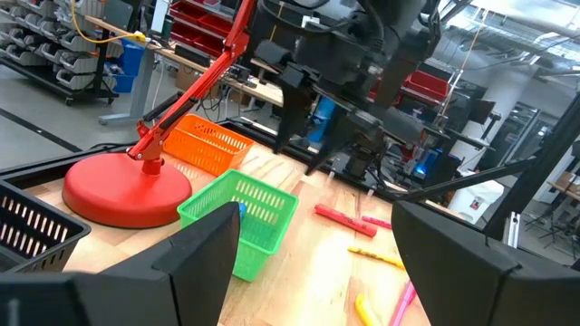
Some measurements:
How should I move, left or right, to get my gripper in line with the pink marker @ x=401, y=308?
Right.
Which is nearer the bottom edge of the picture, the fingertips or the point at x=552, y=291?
The point at x=552, y=291.
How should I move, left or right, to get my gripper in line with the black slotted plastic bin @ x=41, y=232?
Left.
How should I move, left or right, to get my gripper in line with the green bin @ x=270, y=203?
Left.
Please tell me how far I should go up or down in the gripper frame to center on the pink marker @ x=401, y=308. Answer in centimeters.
25.0 centimeters down.
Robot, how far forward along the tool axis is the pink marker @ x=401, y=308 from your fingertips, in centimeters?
About 19.8 centimeters.
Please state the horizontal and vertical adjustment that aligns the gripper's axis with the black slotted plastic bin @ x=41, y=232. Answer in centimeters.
22.6 centimeters to the left, 8.3 centimeters down.
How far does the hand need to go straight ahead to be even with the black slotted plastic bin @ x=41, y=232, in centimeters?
About 11.7 centimeters.
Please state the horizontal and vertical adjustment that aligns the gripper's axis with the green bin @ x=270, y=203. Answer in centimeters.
4.4 centimeters to the left, 14.7 centimeters down.
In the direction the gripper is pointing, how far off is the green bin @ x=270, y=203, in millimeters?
About 297 millimeters.
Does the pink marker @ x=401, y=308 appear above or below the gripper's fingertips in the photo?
Below.
